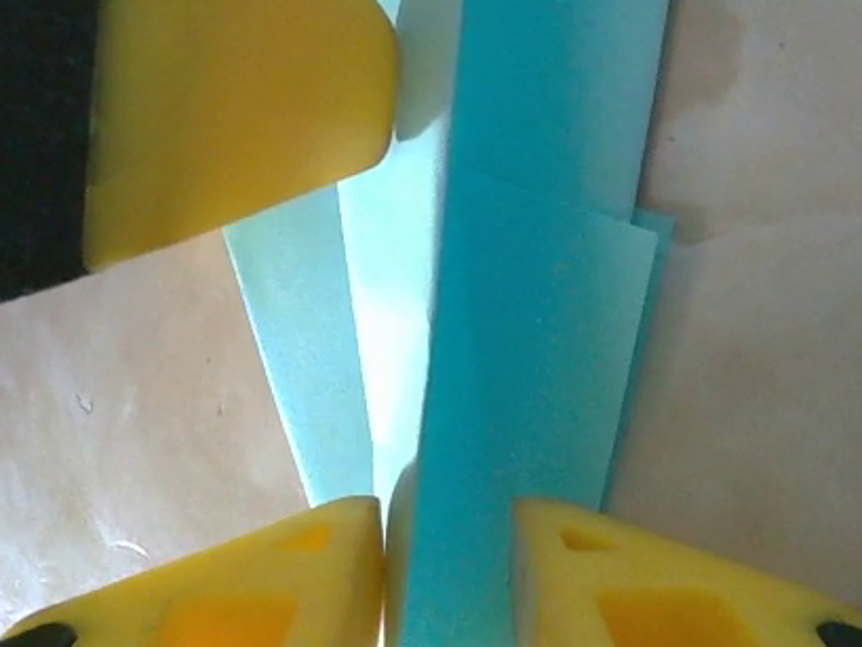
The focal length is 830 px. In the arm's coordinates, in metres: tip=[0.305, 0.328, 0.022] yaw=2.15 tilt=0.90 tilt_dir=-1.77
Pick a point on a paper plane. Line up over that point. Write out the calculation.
Paper plane: at (557, 28)
Where the gripper would land: (448, 539)
Error right in the picture ≈ 0.016 m
Error up in the picture ≈ 0.057 m
Picture right, in the arm's axes = (cos(yaw), sin(yaw)) = (cos(2.15), sin(2.15)) = (-0.547, 0.837)
Picture up, in the arm's axes = (-sin(yaw), cos(yaw)) = (-0.837, -0.547)
Move = error right × picture right + error up × picture up = 0.016 × (-0.547, 0.837) + 0.057 × (-0.837, -0.547) = (-0.056, -0.018) m
New position = tip + move = (0.305, 0.328) + (-0.056, -0.018) = (0.249, 0.310) m
Distance to move = √((-0.056)² + (-0.018)²) = 0.059 m
Lined up already (within 0.02 m)? 0.059 ≥ 0.02, so no
